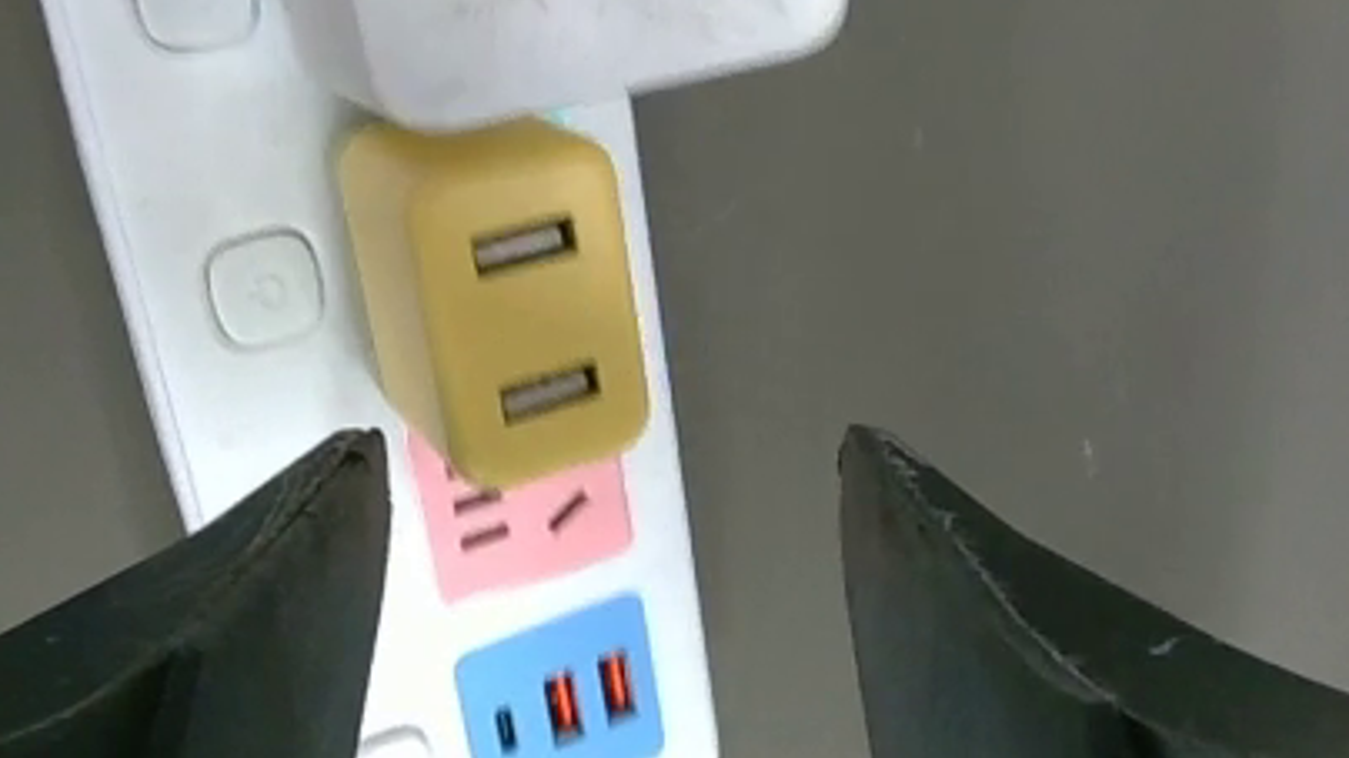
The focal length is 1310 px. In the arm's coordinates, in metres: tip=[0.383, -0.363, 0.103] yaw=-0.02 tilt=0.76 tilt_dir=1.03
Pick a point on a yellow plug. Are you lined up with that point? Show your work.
Yellow plug: at (495, 308)
Where the gripper would land if lowered straight down: (571, 431)
Gap right in the image ≈ -0.009 m
Gap up in the image ≈ 0.017 m
Image right, in the arm's axes = (cos(yaw), sin(yaw)) = (cos(-0.02), sin(-0.02)) = (1.000, -0.020)
Image up, in the arm's axes = (-sin(yaw), cos(yaw)) = (0.020, 1.000)
Move = gap right * image right + gap up * image up = -0.009 * (1.000, -0.020) + 0.017 * (0.020, 1.000) = (-0.009, 0.017) m
Goal = tip + move = (0.383, -0.363) + (-0.009, 0.017) = (0.374, -0.346) m
Length of the move = sqrt((-0.009)^2 + 0.017^2) = 0.019 m
Lined up (within 0.02 m)? 0.019 < 0.02, so yes
